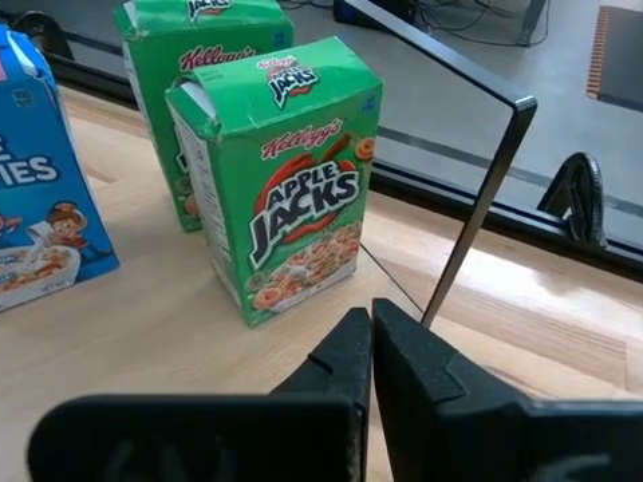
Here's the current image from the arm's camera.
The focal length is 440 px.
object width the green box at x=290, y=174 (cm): 8
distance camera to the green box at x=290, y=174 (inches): 7
